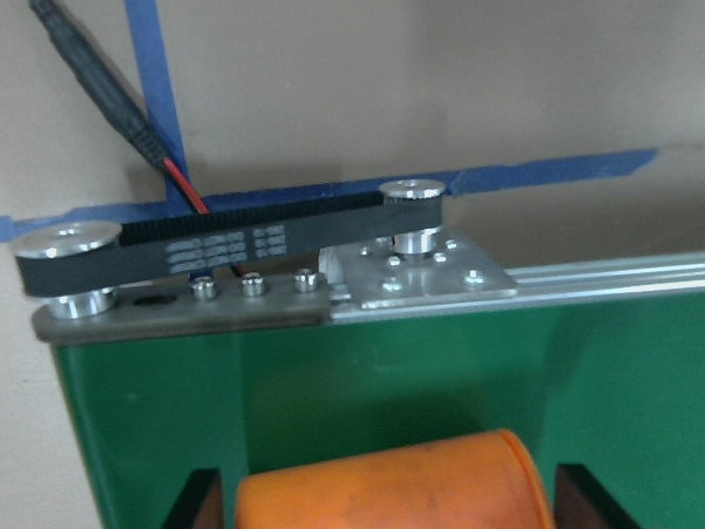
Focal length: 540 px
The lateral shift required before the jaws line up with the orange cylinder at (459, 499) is 0.019 metres to the right.
